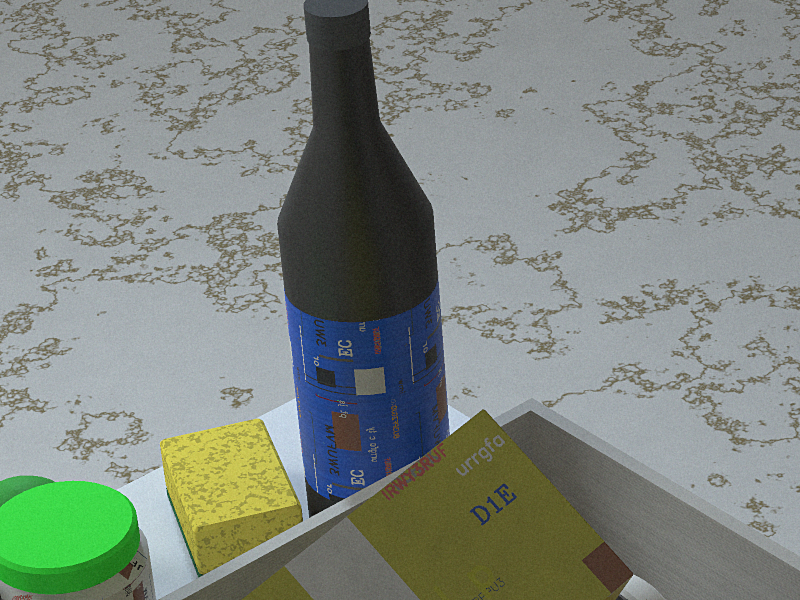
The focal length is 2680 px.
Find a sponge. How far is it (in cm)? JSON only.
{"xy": [227, 491], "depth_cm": 137.1}
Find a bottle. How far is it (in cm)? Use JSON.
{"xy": [358, 278], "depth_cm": 127.3}
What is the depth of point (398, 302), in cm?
128.6
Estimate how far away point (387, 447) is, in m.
1.326
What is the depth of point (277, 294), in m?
2.942
